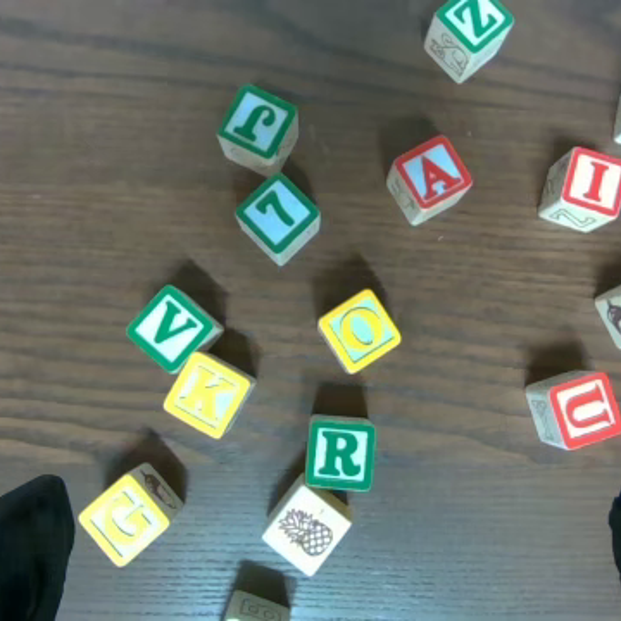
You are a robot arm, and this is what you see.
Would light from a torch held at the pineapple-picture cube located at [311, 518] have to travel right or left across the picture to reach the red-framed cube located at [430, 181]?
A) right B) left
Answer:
A
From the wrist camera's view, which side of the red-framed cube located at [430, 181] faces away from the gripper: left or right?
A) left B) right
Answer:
B
